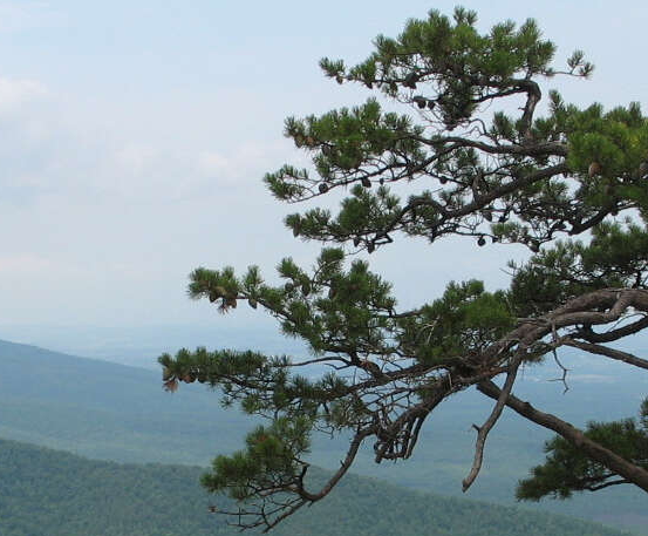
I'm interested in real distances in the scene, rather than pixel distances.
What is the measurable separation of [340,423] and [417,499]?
4689cm

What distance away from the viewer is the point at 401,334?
26.0ft

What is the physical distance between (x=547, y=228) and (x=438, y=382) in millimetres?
2468

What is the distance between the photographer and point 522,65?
899 cm

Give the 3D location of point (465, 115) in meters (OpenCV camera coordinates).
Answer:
(1.26, -1.34, 9.32)

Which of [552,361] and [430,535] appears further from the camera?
[430,535]

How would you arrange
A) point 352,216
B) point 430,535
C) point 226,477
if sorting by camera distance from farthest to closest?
1. point 430,535
2. point 352,216
3. point 226,477

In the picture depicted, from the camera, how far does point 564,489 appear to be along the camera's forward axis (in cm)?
1003

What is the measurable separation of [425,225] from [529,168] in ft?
3.50

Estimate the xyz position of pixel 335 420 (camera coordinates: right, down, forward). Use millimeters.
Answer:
(87, 1117, 7668)

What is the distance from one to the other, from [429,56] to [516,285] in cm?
237

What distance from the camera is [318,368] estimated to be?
8086mm

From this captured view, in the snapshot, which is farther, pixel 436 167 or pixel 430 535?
pixel 430 535

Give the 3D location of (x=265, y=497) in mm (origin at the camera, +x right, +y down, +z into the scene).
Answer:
(-445, 1748, 7965)

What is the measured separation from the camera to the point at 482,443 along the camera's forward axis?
7611 mm

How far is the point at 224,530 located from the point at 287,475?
44769 mm

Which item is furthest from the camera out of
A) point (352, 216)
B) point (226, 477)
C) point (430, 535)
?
point (430, 535)

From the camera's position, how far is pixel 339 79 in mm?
9335

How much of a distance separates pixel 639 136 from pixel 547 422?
2.78 meters

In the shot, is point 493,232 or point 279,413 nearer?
point 279,413

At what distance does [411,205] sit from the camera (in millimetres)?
9268

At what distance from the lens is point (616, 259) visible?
32.2 ft

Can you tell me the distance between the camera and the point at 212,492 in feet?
26.8
